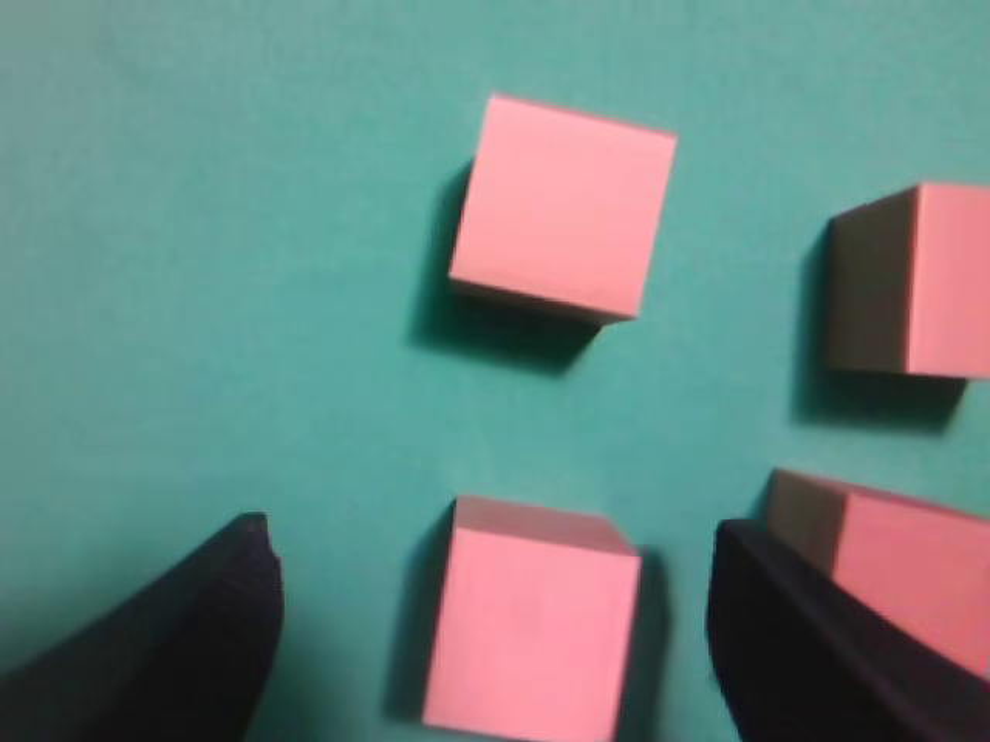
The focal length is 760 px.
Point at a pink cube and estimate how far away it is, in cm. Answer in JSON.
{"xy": [537, 606], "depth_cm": 11.6}
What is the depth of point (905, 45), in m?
0.15
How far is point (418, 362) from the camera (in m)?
0.15
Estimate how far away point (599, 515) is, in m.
0.15
